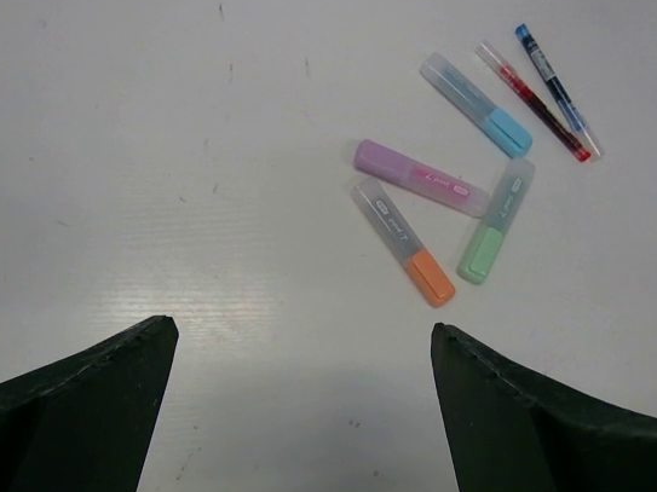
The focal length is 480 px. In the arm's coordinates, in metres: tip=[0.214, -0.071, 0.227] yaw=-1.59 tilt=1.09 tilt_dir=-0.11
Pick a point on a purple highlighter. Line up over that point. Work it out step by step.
Purple highlighter: pixel (419, 179)
Where the gripper would land: (268, 355)
Error right in the picture ≈ 0.116 m
Error up in the picture ≈ 0.140 m
Picture right, in the arm's axes = (cos(yaw), sin(yaw)) = (cos(-1.59), sin(-1.59)) = (-0.019, -1.000)
Picture up, in the arm's axes = (-sin(yaw), cos(yaw)) = (1.000, -0.019)
Move = error right · picture right + error up · picture up = 0.116 · (-0.019, -1.000) + 0.140 · (1.000, -0.019) = (0.138, -0.119) m
Target = tip + move = (0.214, -0.071) + (0.138, -0.119) = (0.352, -0.190) m
Length of the move = √(0.138² + (-0.119)²) = 0.182 m
Already lined up (within 0.02 m)? 0.182 ≥ 0.02, so no
